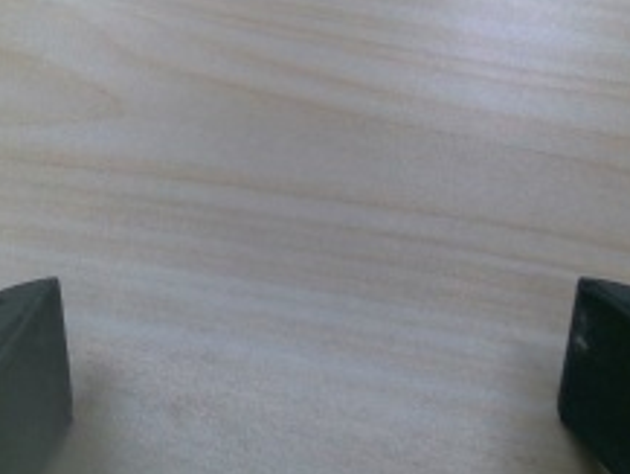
more distant: the spot at pixel [94, 15] or the spot at pixel [56, 426]: The spot at pixel [94, 15].
viewer distance to the spot at pixel [341, 277]: 12 centimetres.
the spot at pixel [590, 27] range from camera: 16 centimetres.
the spot at pixel [245, 199] depth from viewpoint: 13 centimetres.
the spot at pixel [42, 106] distance from lens: 14 centimetres.
camera range to the spot at pixel [1, 109]: 14 centimetres.
